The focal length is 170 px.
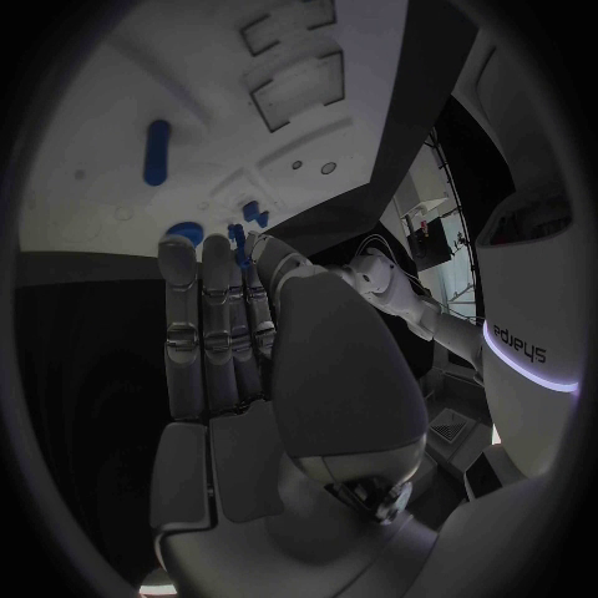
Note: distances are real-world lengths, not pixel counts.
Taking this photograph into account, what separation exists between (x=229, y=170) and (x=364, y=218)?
44.9cm

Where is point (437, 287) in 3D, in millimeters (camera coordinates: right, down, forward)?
(2905, -184, 2664)

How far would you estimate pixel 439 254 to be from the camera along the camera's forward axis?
4.054 feet

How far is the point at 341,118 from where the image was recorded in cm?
12.7

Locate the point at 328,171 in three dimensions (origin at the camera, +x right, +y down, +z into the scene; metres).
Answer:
(0.047, -0.143, 0.206)

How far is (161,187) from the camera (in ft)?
0.380

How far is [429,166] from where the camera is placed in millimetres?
1128

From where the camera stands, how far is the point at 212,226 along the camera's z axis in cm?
23.2

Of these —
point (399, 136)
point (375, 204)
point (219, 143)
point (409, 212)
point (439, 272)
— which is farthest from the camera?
point (439, 272)

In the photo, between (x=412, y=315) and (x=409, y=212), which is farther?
(x=409, y=212)

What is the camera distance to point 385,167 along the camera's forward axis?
0.235 meters

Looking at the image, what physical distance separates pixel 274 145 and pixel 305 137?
33 millimetres

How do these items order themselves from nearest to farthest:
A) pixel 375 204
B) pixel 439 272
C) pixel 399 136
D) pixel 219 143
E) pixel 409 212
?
1. pixel 219 143
2. pixel 399 136
3. pixel 375 204
4. pixel 409 212
5. pixel 439 272

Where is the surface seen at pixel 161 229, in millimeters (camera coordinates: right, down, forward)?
(-179, -74, 175)

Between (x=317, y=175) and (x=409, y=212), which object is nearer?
(x=317, y=175)

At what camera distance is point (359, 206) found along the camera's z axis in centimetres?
37.3

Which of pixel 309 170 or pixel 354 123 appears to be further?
pixel 309 170

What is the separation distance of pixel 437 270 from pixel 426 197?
2.330 metres

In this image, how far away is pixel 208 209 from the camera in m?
0.195

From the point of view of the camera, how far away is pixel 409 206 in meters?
1.280

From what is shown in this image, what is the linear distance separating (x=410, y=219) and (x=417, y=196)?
242 millimetres

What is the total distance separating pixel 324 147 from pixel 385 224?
1.601m

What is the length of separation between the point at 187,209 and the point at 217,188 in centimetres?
4.7
